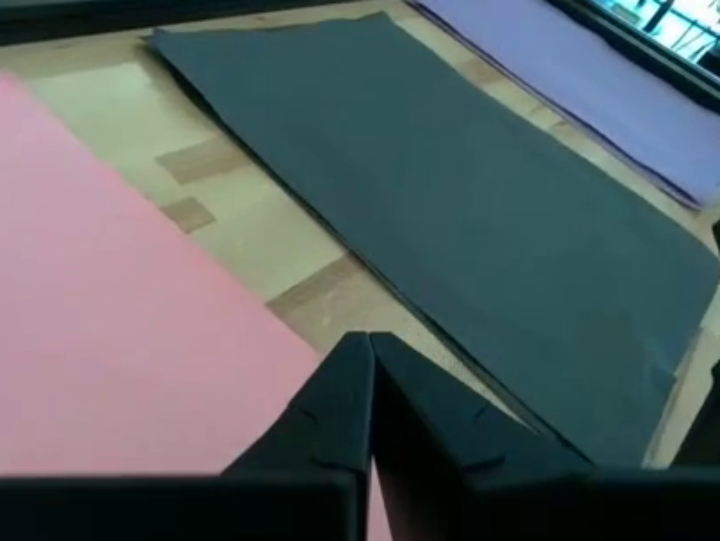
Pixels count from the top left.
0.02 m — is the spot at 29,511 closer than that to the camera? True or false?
false
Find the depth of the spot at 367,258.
Roughly 25.8 cm.
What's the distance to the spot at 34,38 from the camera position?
Somewhere near 27.3 cm.
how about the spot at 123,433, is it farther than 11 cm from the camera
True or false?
true
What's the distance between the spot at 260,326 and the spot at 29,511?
My estimate is 17.7 cm.
